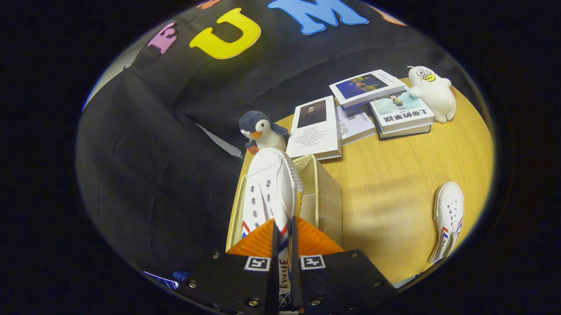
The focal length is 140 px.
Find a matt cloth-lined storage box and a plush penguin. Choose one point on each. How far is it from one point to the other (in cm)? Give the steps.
Matt cloth-lined storage box: at (322, 206), depth ≈ 20.7 cm
Plush penguin: at (268, 134), depth ≈ 48.1 cm
Gap in the image plane ≈ 21.9 cm
Depth gap = 48.1 − 20.7 = 27.4 cm
Distance = √(gap in the image plane² + depth gap²) = √(21.9² + 27.4²) = 35.1 cm
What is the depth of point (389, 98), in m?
0.309
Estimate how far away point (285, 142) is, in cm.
52.6
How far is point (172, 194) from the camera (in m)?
0.669
